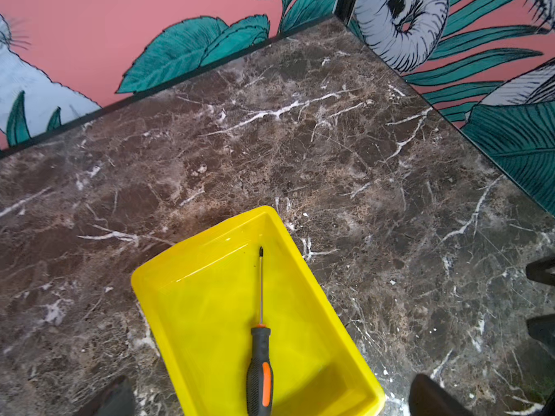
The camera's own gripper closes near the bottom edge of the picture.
(1) Moving forward 0.3 metres along where it's aimed, does the hand stay short of the screwdriver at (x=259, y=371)?
Solution: no
(2) what sideways move puts the gripper in line with the screwdriver? Reply in plain English.
Solution: The side-to-side move that centers the gripper on the screwdriver is 0.010 metres left.
